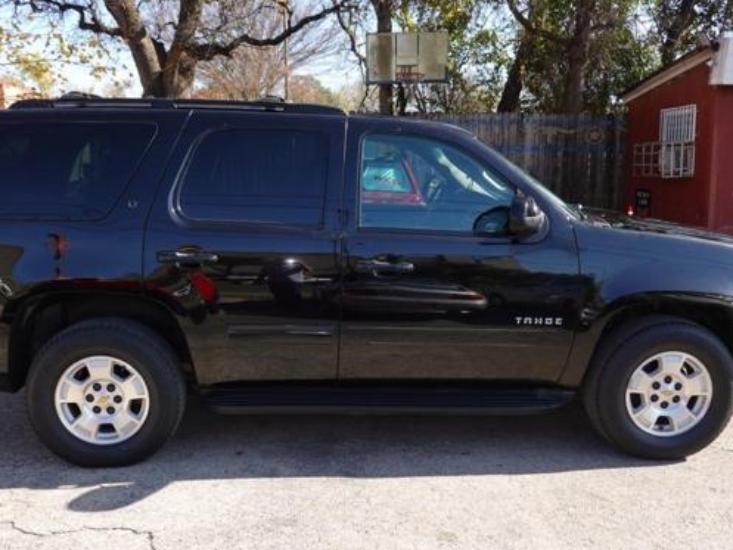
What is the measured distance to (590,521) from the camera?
3549 millimetres

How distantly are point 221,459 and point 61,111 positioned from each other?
212cm

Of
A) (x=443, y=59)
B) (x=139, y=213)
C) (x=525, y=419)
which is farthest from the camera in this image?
(x=443, y=59)

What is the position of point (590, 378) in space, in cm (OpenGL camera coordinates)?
(125, -58, -421)

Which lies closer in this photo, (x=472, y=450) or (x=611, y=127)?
(x=472, y=450)

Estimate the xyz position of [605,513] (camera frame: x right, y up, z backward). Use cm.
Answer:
(115, -116, -362)

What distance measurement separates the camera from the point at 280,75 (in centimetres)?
3333

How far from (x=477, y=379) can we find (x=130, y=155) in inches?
89.3

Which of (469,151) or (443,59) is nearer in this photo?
(469,151)

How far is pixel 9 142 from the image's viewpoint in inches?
156

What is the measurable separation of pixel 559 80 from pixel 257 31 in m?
7.12

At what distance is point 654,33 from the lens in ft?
59.3

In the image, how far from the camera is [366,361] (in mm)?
4077

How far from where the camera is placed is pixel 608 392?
163 inches

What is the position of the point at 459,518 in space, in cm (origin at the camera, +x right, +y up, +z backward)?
(44, -116, -355)

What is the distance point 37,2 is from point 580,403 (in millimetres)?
11815

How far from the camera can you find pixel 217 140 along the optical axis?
4.05 m

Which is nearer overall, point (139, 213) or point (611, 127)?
point (139, 213)

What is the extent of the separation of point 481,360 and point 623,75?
1474 centimetres

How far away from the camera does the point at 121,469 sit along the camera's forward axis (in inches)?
158

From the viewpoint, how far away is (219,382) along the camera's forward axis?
408 centimetres

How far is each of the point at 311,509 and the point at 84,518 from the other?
42.4 inches

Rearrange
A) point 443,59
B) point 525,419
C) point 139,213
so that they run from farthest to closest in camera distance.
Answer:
point 443,59 > point 525,419 > point 139,213
